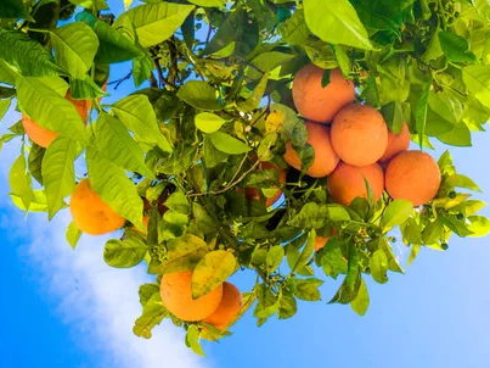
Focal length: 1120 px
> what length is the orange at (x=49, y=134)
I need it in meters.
Roughly 0.08 m.
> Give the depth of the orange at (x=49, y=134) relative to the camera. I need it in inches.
Roughly 49 in.
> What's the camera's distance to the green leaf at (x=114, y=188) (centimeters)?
Roughly 114 cm.
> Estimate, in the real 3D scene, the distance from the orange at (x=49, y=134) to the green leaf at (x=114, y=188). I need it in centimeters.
Roughly 16 cm.
